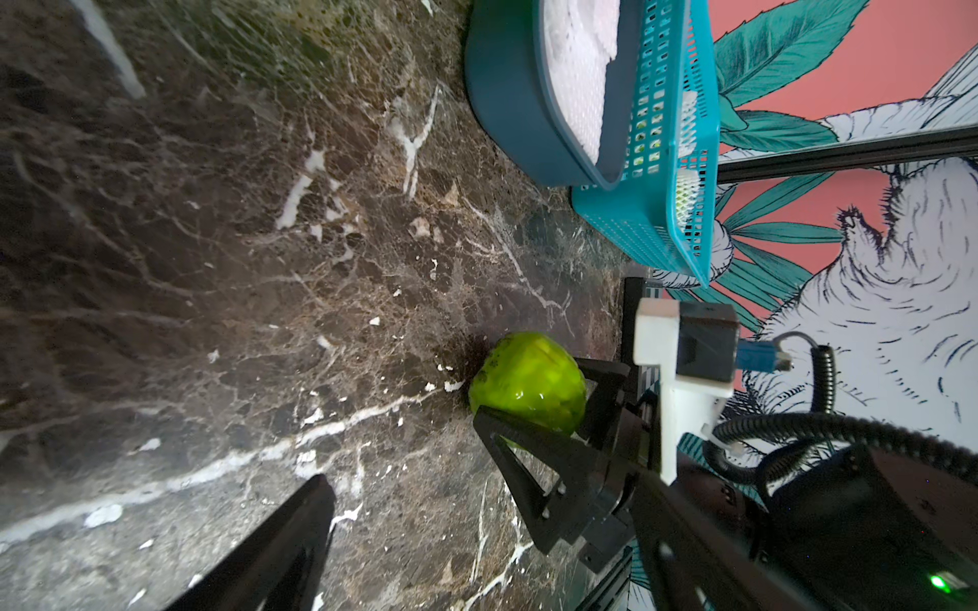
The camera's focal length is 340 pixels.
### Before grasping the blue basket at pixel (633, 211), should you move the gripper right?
yes

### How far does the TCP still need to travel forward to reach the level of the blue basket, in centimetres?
25.1cm

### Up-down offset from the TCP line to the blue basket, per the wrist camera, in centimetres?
1.2cm up

